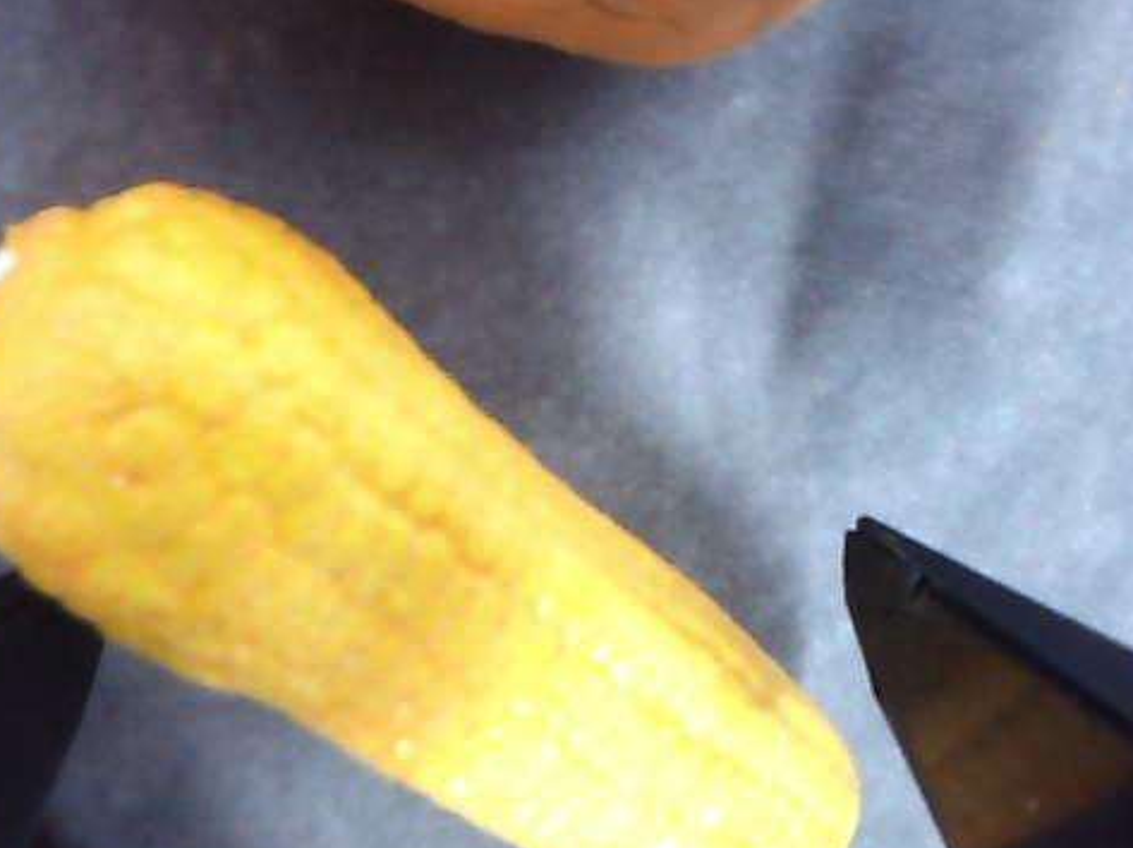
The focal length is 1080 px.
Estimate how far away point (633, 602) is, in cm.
12.6
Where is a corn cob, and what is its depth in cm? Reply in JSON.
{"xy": [372, 556], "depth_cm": 11.1}
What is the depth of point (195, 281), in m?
0.105
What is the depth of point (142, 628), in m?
0.107
